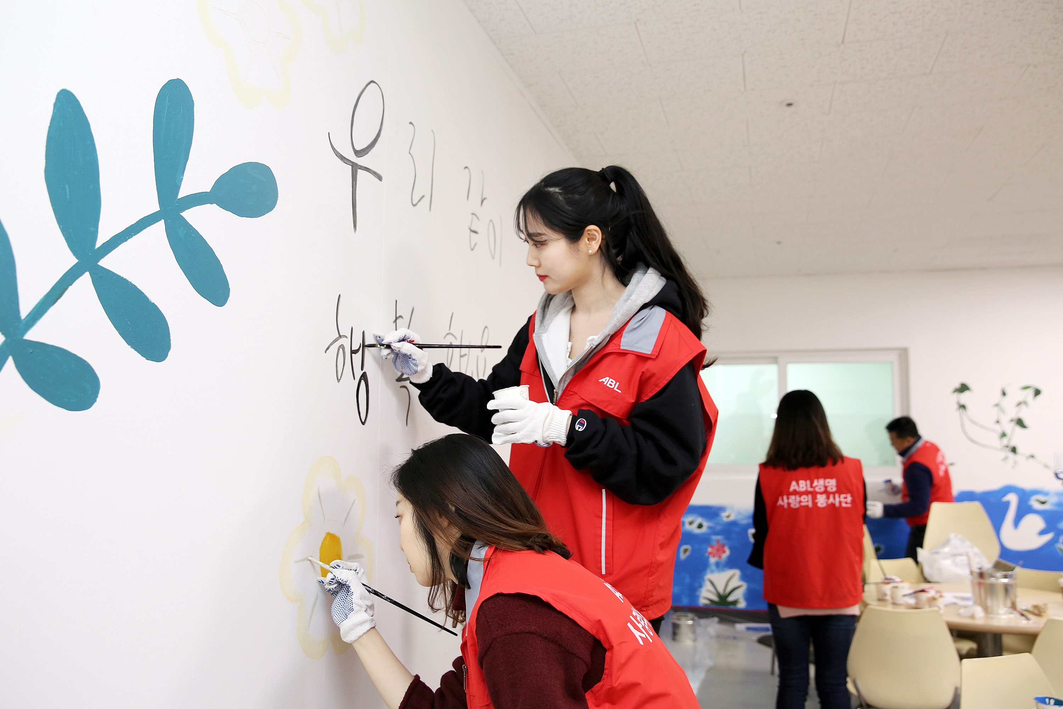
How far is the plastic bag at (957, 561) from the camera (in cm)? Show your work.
Endpoints: (918, 560), (988, 560)
Physical size ≈ 36.1 cm
Size in pixels = 988 − 918 = 70 px
Focal length ≈ 720 px
Distance = focal length × physical size / size in pixels = 720 × 36.1 / 70 = 371.3 cm
